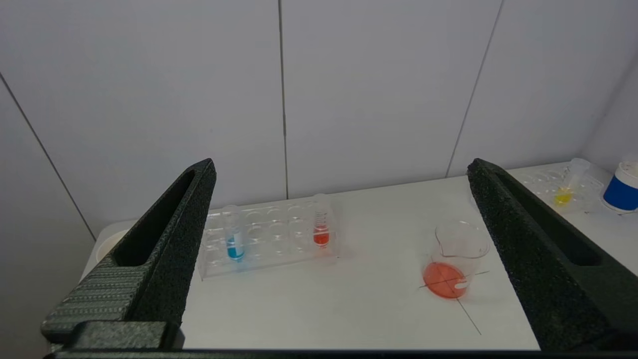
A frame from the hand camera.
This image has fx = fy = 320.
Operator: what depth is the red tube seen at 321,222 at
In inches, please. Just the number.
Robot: 22.2
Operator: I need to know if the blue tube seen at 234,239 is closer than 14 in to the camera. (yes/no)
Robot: No.
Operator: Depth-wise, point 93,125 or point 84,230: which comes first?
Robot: point 93,125
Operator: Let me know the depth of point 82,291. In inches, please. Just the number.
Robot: 2.6
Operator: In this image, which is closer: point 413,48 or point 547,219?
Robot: point 547,219
